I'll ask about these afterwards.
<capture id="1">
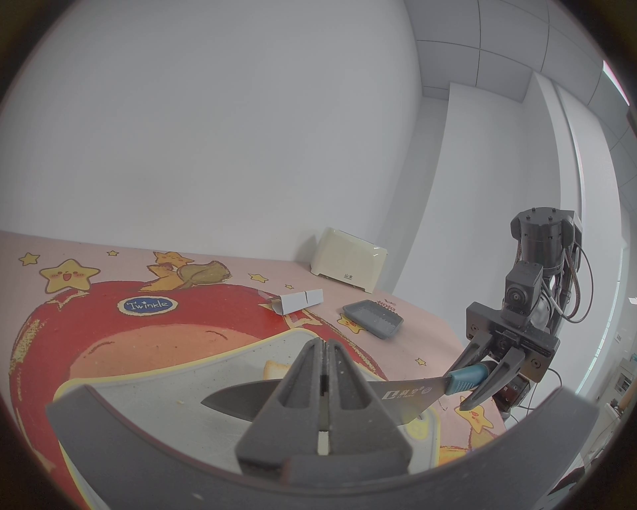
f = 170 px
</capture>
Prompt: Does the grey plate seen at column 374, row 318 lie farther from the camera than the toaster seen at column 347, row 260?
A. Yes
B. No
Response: B.

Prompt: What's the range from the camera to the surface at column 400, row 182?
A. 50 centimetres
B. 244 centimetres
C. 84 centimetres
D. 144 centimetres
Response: D.

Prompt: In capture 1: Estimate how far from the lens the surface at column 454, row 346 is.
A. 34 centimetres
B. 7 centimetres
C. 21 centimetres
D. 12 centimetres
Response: A.

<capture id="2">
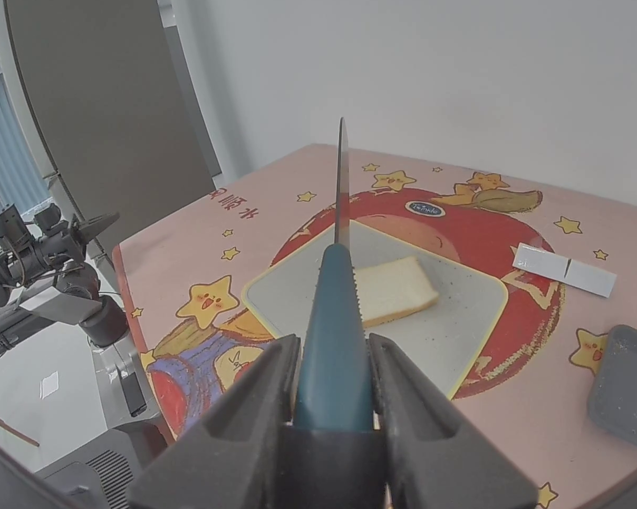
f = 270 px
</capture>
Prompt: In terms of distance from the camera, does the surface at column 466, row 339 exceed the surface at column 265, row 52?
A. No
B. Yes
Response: A.

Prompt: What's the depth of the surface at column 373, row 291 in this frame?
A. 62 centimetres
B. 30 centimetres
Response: B.

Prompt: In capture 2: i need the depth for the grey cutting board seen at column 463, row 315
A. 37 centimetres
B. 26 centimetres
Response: B.

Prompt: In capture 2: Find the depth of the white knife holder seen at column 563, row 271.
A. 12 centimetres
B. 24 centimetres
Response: B.

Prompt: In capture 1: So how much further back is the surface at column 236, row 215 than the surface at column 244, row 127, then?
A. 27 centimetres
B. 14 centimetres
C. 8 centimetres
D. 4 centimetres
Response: C.

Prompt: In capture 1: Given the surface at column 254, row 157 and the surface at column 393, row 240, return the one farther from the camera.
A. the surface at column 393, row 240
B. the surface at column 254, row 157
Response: A.

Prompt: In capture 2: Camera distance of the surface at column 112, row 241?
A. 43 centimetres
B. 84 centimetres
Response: B.

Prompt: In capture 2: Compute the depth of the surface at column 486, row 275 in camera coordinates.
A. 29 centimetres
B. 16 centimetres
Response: A.

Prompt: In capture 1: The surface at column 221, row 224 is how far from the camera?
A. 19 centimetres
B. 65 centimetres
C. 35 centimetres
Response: C.

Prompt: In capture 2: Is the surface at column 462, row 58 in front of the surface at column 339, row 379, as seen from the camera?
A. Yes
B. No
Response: B.

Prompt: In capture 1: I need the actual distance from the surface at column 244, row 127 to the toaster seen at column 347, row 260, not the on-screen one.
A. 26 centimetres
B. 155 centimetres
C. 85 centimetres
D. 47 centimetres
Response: D.

